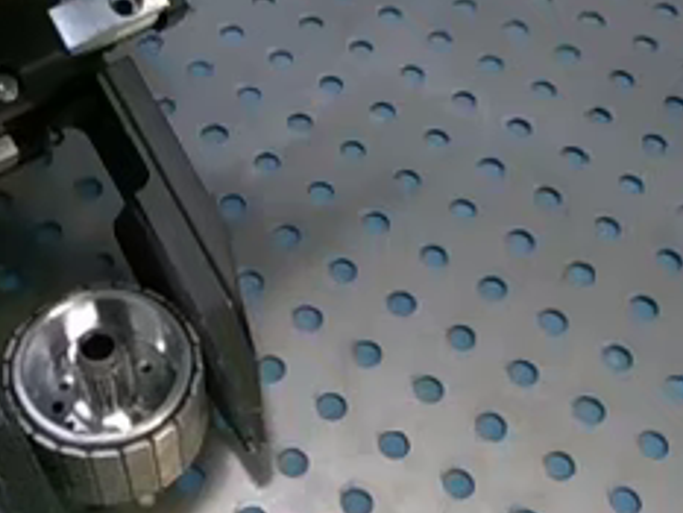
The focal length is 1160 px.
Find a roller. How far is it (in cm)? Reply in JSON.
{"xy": [106, 406], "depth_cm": 20.8}
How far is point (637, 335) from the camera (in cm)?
25.2
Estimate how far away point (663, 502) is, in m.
0.23
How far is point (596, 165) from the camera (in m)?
0.28
